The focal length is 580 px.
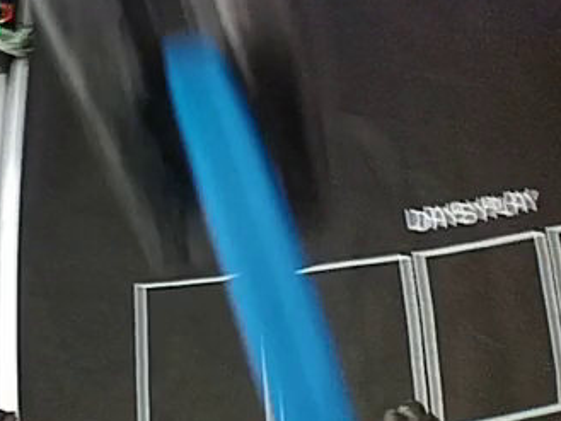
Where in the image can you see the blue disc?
[270,299]

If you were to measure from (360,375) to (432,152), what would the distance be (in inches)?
5.02

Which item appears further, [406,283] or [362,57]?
[362,57]

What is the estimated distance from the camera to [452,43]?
33.8 centimetres

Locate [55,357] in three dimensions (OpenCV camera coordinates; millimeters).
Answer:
(-127, 88, 312)

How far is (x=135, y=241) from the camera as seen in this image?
1.067 ft

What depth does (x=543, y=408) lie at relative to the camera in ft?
0.90

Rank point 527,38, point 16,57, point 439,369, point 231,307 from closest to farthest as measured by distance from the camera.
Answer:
1. point 439,369
2. point 231,307
3. point 527,38
4. point 16,57

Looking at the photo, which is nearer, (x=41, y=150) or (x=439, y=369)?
(x=439, y=369)

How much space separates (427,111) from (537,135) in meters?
0.07

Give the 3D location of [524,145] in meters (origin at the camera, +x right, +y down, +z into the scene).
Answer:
(0.141, -0.034, 0.315)

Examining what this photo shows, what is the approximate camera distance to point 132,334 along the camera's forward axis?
0.31 m

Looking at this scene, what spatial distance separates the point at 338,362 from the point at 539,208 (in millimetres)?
137

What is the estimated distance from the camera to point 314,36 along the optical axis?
351 millimetres

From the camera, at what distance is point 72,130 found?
35.2 centimetres

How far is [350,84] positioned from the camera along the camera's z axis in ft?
1.11

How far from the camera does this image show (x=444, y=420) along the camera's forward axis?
0.28 m

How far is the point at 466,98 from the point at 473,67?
0.02 m
